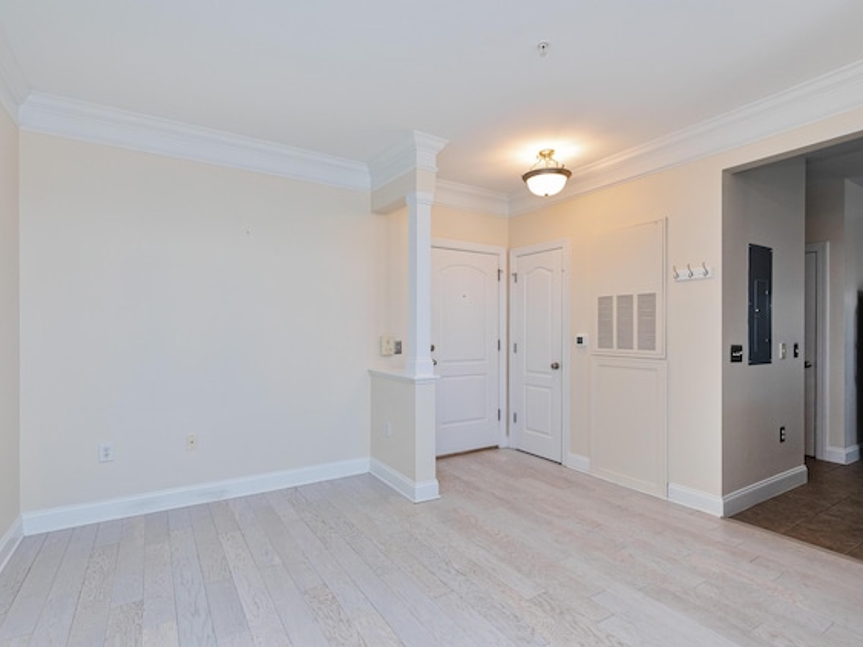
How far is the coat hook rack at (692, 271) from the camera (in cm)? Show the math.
Endpoints: (672, 274), (712, 269)
Physical size: about 28.8 cm
Apparent size = sqrt((712 - 672)^2 + (274 - 269)^2) = 40 px
Focal length: about 450 px
Depth = focal length * physical size / apparent size = 450 * 28.8 / 40 = 324.0 cm
